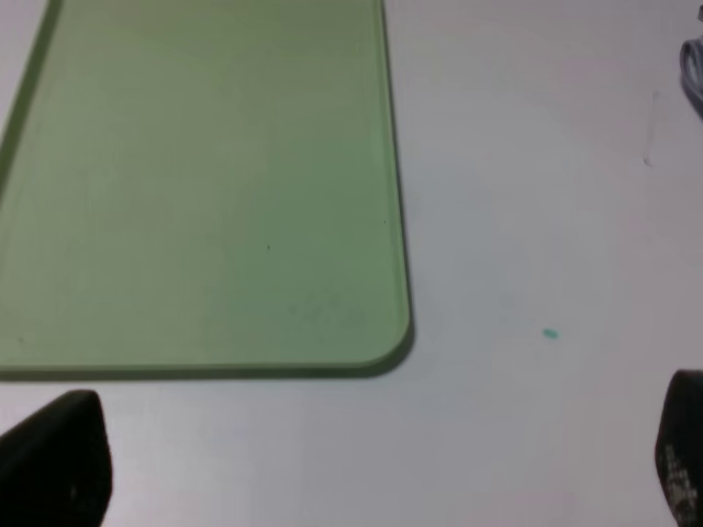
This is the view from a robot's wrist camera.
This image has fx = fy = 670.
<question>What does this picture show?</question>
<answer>A flat, empty green tray lies on a pale surface, with dark gripper fingers at the lower corners and part of a grey object at the upper right edge.</answer>
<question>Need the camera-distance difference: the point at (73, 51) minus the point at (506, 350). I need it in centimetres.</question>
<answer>It's 11.9 cm farther away.</answer>
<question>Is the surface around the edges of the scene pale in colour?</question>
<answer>Yes, it is pale.</answer>
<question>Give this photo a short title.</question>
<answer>Green tray on a pale tabletop</answer>
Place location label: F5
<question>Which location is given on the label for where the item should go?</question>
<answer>F5</answer>
